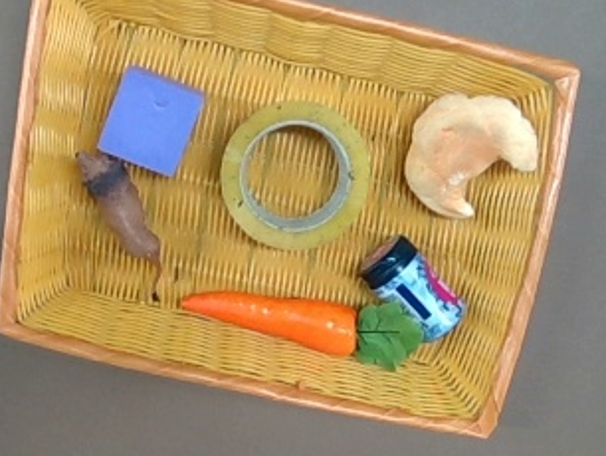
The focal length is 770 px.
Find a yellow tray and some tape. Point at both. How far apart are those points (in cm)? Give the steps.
Yellow tray: pixel (250, 46), depth ≈ 59.3 cm
Tape: pixel (268, 228), depth ≈ 58.2 cm
Gap across the image ≈ 14.3 cm
Depth gap = 59.3 - 58.2 = 1.1 cm
Straight-line distance = √(gap across the image² + depth gap²) = √(14.3² + 1.1²) = 14.3 cm
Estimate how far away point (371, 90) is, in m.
0.605
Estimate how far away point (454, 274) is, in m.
0.623
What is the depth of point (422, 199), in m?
0.595
